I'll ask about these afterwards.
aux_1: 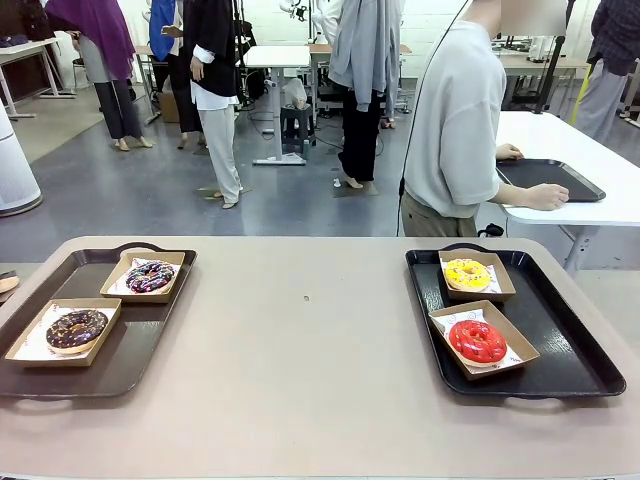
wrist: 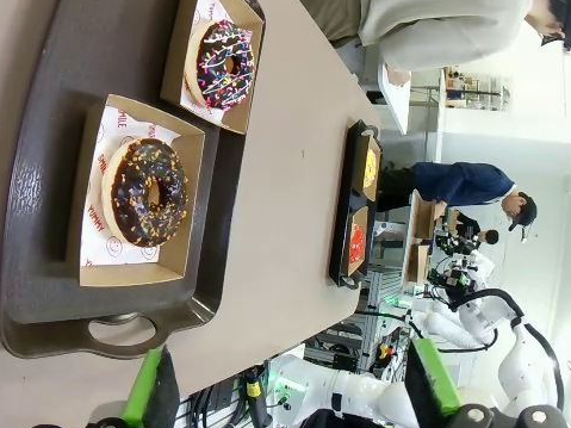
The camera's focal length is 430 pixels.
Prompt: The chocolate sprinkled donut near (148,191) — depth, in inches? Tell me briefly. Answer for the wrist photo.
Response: About 13.8 inches from the camera.

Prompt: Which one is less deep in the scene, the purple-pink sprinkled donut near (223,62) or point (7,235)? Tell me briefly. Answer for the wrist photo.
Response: Point (7,235) is closer to the camera.

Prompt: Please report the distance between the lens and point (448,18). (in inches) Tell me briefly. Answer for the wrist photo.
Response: 37.8 inches from the camera.

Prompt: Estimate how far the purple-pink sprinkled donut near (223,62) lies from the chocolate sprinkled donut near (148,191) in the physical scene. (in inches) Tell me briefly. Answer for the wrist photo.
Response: About 6.3 inches apart.

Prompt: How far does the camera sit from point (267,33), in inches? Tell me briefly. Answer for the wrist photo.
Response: Its depth is about 23.3 inches.

